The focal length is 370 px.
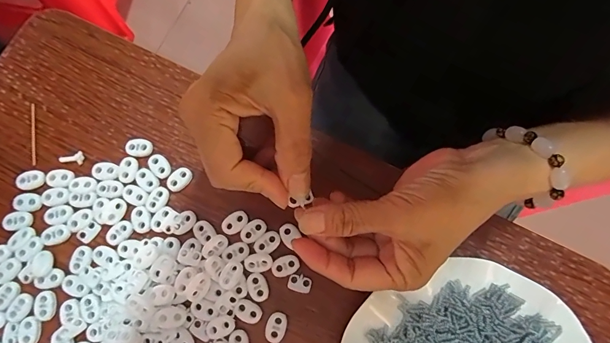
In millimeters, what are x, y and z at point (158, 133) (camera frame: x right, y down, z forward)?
(-132, -34, 334)

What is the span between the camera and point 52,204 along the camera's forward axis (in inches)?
12.32

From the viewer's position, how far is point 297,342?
0.286m

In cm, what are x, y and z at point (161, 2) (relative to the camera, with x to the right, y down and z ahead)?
(-38.2, -44.8, 99.5)

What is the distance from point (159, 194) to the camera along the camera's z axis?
0.315m

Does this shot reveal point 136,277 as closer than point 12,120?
Yes

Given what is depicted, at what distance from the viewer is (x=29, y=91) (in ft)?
1.141

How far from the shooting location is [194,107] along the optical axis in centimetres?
20.7

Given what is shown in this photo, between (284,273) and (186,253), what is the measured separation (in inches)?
3.20

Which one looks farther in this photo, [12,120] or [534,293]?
[12,120]

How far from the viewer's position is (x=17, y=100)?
13.63 inches

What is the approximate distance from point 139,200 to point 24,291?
11.4cm

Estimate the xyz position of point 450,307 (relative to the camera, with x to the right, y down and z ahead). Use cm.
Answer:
(11.1, 10.4, 27.6)

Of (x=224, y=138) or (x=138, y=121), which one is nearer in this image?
(x=224, y=138)

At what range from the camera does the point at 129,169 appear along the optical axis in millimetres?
320

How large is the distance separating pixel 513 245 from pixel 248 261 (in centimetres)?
22.0

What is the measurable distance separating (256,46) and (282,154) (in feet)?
0.216

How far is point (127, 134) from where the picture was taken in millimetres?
339

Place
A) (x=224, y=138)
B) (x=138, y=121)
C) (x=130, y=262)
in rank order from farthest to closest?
(x=138, y=121) > (x=130, y=262) > (x=224, y=138)

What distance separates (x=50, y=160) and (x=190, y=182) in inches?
4.94

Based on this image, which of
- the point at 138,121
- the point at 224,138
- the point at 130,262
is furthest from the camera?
the point at 138,121

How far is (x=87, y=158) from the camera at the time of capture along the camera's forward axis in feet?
1.082

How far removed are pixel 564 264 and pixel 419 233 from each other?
0.172 m
